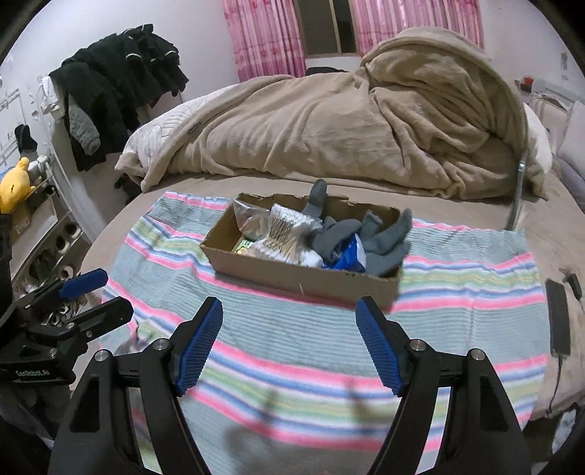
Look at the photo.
1. Distance of the spot at pixel (281, 101) from camera < 50 inches?
yes
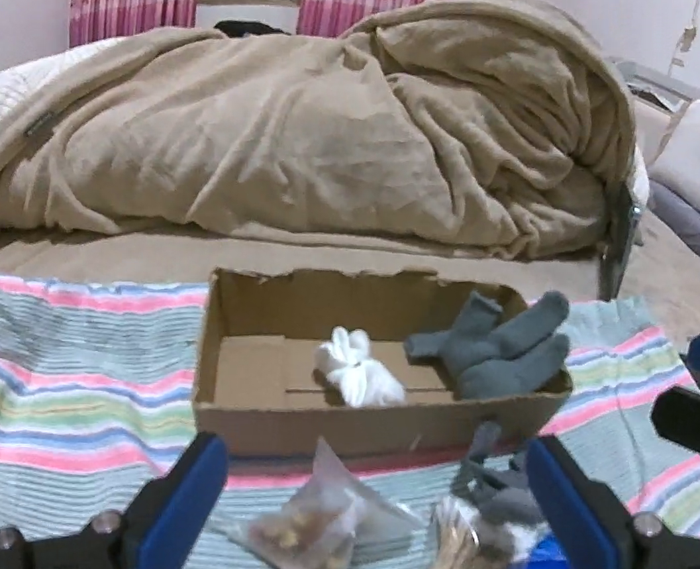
2. Distance of the spot at pixel (204, 562) from camera < 5.1 inches?
no
